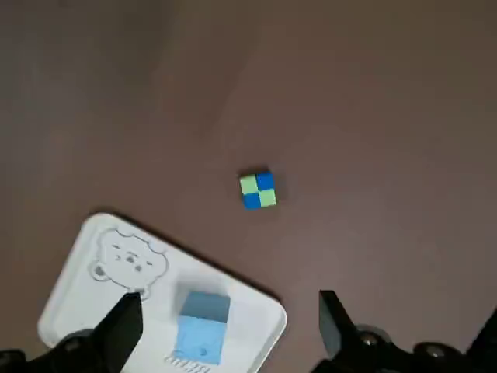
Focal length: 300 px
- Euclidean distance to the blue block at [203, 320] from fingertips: 0.251 metres
